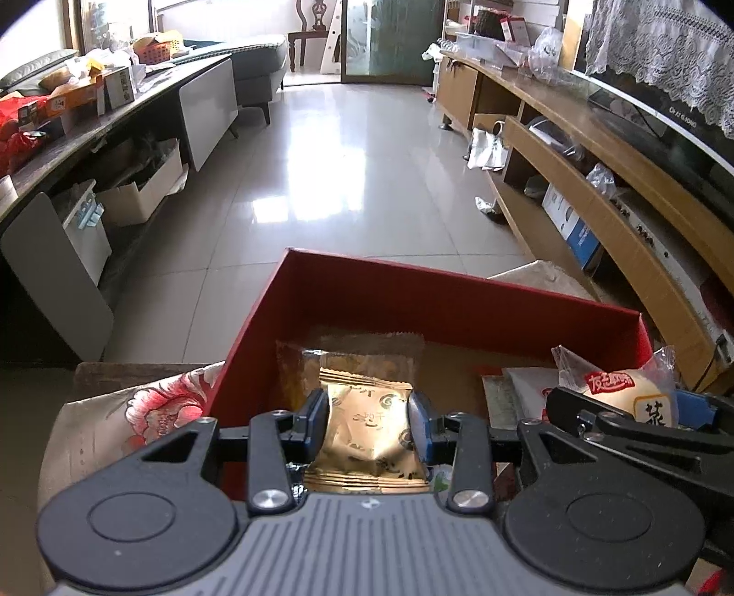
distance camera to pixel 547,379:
21.3cm
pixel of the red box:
413,294
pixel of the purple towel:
Not in this picture
